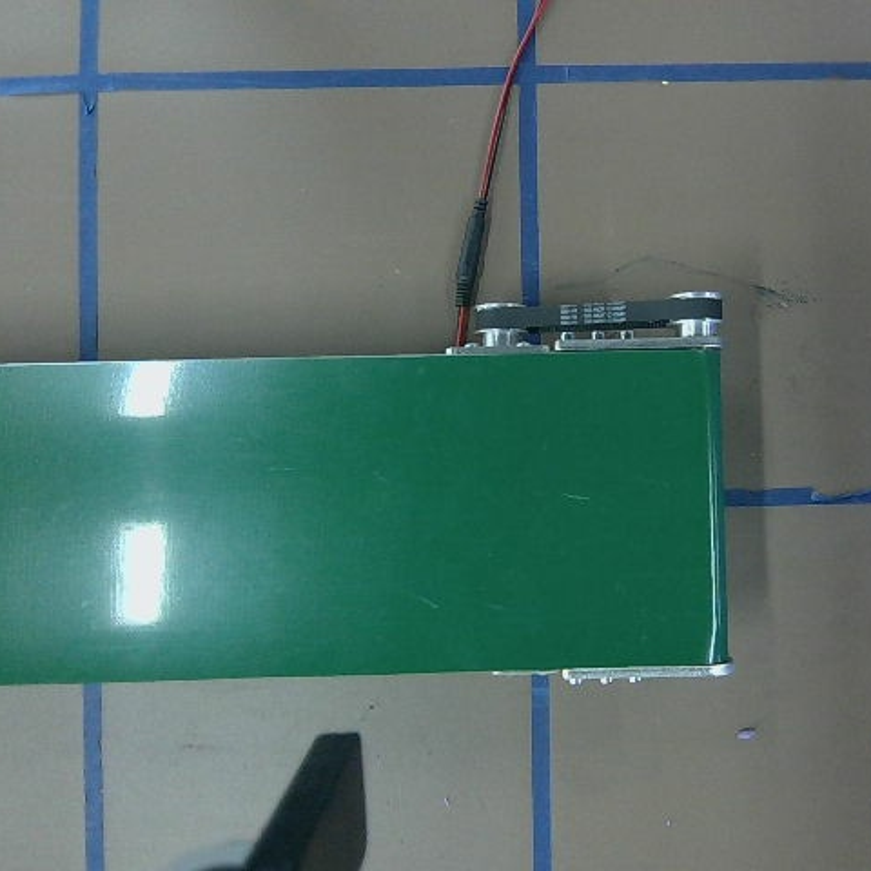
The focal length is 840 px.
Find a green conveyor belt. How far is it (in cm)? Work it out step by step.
Pixel: (327, 528)
Edge pixels: (340, 358), (347, 673)
Apparent size = √((347 − 340)² + (673 − 358)²) = 315 px
Real size ≈ 14.9 cm
Depth = focal length × real size / apparent size = 840 × 14.9 / 315 = 39.7 cm
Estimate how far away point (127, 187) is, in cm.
46.2
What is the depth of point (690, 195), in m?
0.471
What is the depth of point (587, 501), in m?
0.400
